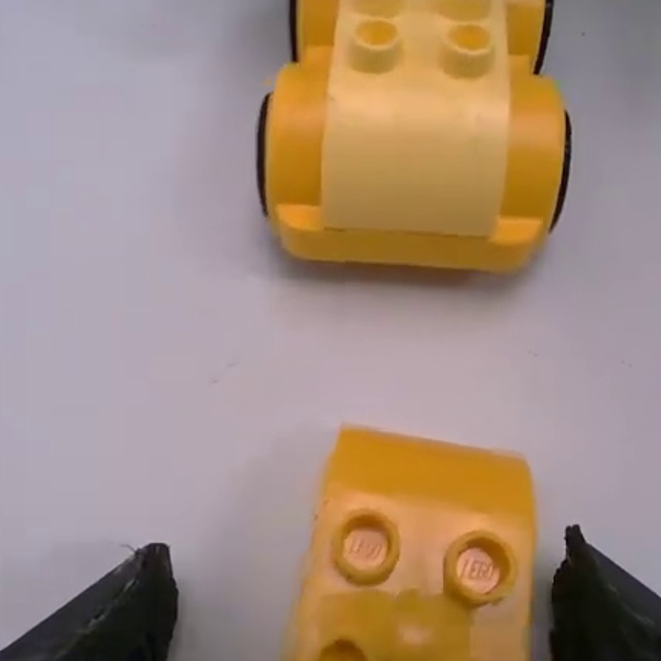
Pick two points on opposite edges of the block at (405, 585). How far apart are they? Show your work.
Physical span ≈ 3.1 cm
Edges: (305, 574), (532, 600)
Span in pixels = √((532 - 305)² + (600 - 574)²) = 228 px
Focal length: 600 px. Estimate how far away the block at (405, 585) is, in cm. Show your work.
Distance = focal length · physical span / span in pixels = 600 · 3.1 / 228 = 8.2 cm
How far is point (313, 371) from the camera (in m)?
0.12
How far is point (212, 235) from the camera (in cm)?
13.7
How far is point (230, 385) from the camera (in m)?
0.12
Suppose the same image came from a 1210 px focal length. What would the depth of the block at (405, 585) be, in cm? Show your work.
Distance = focal length · physical span / span in pixels = 1210 · 3.1 / 228 = 16.5 cm
